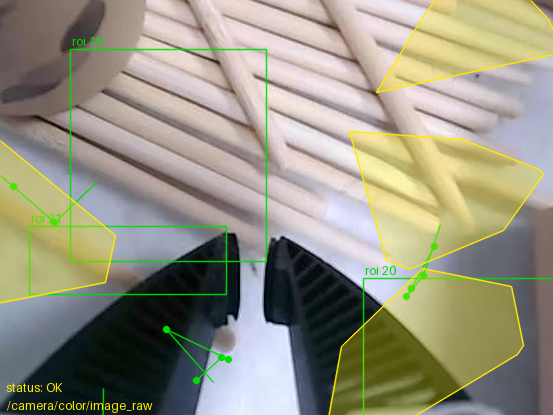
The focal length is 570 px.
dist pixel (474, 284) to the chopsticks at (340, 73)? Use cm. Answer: 6.8 cm
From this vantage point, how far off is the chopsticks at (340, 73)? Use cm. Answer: 15.3 cm
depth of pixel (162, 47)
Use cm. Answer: 14.9 cm
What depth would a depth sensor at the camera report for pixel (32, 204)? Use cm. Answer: 14.7 cm
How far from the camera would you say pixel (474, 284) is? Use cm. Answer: 15.9 cm
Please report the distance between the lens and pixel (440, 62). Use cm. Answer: 15.9 cm
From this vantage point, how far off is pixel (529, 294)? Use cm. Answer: 16.2 cm
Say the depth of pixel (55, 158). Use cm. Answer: 14.8 cm
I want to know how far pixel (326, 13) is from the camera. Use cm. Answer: 15.4 cm
